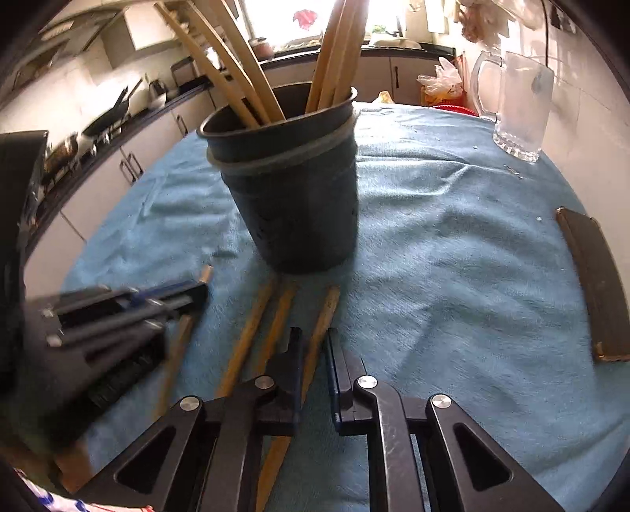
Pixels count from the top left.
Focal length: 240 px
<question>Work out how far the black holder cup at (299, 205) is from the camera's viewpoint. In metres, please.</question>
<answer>0.112 m.</answer>
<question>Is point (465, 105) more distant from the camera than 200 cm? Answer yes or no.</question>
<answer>No.</answer>
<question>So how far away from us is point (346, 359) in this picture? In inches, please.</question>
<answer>3.8 in.</answer>
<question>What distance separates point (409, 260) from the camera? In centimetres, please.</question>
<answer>15.1 cm.</answer>
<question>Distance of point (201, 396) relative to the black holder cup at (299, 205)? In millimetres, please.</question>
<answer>123 mm.</answer>
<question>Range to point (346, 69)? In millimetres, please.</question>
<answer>83 mm.</answer>
